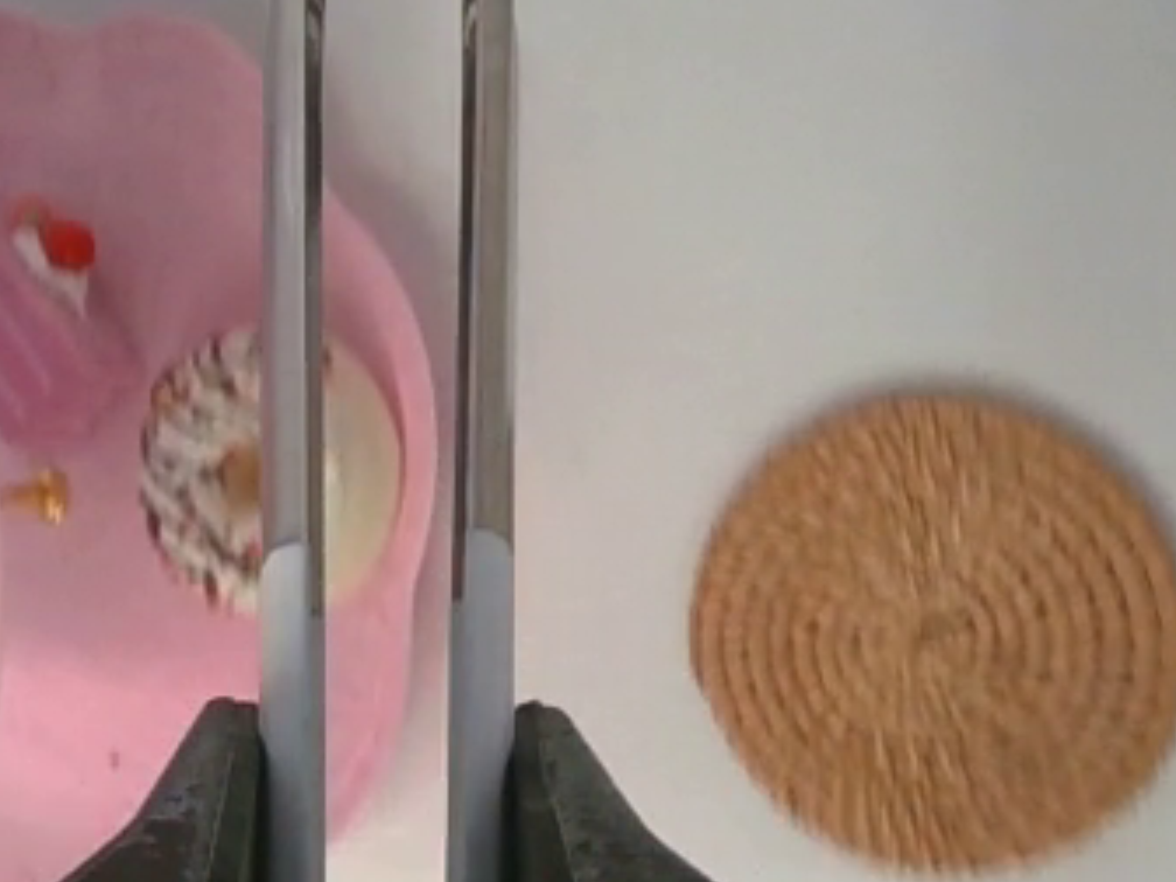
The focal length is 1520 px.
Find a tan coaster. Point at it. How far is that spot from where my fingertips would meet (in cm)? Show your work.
Where the fingertips would meet: at (398, 728), depth ~ 14.9 cm
Tan coaster: at (943, 624), depth ~ 31.0 cm
Ahead = object depth - fingertip depth = 31.0 - 14.9 = 16.1 cm
Right of the fingertips ~ 11.0 cm
Down from the fingertips ~ -0.3 cm
Distance = sqrt(ahead**2 + right**2 + down**2) = sqrt(16.1**2 + 11.0**2 + (-0.3)**2) = 19.5 cm
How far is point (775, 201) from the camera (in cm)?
32.6
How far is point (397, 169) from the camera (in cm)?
36.9
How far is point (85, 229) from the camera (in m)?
0.395
